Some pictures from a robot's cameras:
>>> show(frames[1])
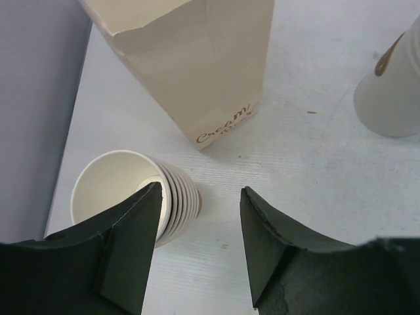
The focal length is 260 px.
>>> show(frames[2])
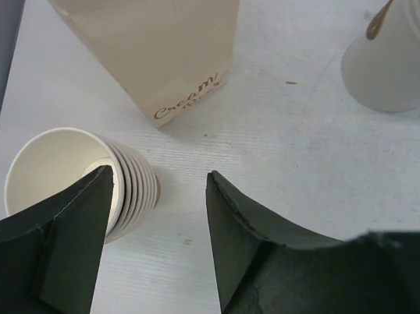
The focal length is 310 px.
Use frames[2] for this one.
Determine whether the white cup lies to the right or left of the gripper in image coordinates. left
